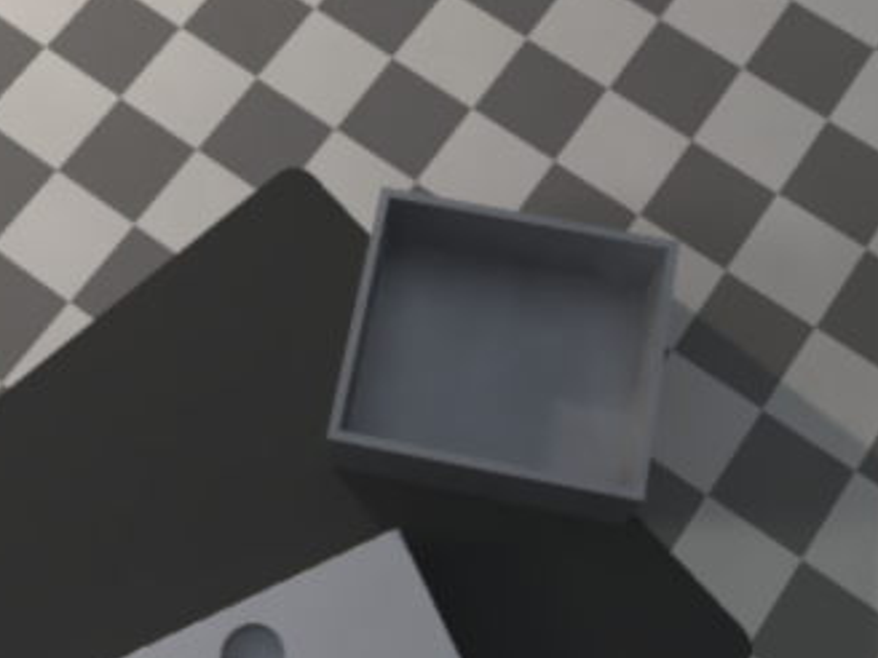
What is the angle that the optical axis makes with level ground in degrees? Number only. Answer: 72
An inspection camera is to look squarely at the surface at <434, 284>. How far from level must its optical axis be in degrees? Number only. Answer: 90
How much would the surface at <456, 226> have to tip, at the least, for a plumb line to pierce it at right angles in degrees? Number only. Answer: 90
